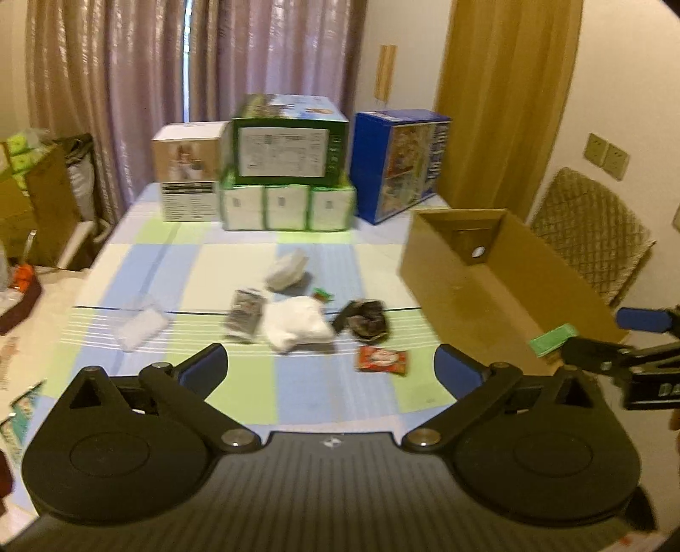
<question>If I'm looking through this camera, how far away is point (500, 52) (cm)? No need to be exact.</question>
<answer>roughly 62 centimetres</answer>
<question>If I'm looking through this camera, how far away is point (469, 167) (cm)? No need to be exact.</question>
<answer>roughly 85 centimetres</answer>
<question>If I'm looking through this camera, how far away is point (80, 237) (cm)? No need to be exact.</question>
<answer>roughly 106 centimetres</answer>
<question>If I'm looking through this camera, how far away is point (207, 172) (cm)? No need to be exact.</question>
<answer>roughly 55 centimetres</answer>
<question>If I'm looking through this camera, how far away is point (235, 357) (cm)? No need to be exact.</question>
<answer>roughly 39 centimetres</answer>
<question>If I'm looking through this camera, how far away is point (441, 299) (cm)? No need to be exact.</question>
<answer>roughly 43 centimetres</answer>
